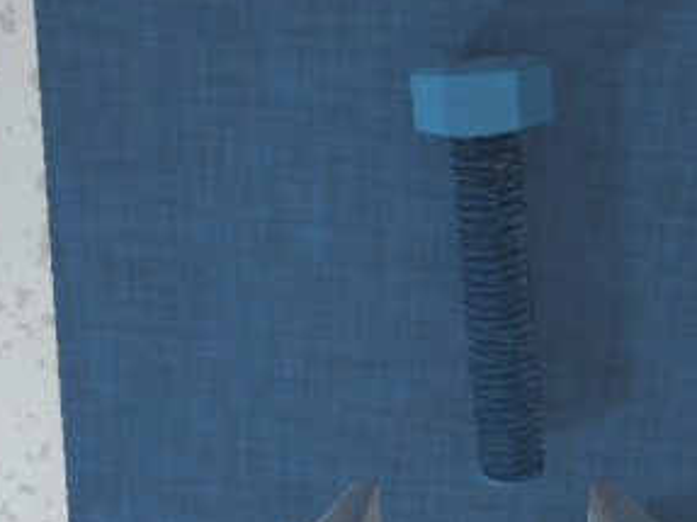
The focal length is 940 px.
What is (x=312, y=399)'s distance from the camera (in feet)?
0.76

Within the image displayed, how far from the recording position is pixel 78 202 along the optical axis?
22.8 cm

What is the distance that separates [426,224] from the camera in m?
0.22

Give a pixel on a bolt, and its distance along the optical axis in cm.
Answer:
(494, 244), 19.4 cm

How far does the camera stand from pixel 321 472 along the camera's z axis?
0.24 m

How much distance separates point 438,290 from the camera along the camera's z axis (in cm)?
22.0

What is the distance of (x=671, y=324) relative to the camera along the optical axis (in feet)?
0.70

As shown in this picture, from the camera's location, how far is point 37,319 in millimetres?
239
